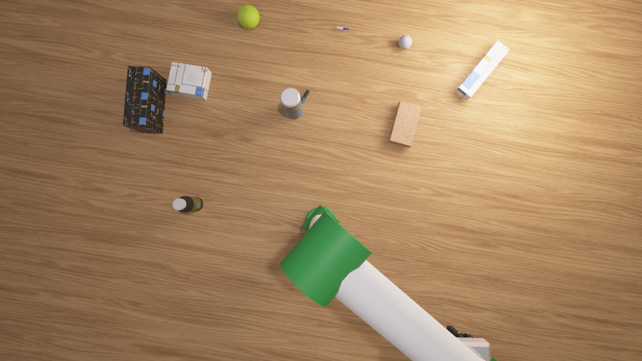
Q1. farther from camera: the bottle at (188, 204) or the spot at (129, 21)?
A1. The spot at (129, 21).

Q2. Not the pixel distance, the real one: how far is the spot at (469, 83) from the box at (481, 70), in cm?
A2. 5.3 cm.

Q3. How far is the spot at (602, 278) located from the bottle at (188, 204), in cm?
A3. 118.8 cm.

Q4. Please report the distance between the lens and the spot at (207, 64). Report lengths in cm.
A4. 101.8 cm.

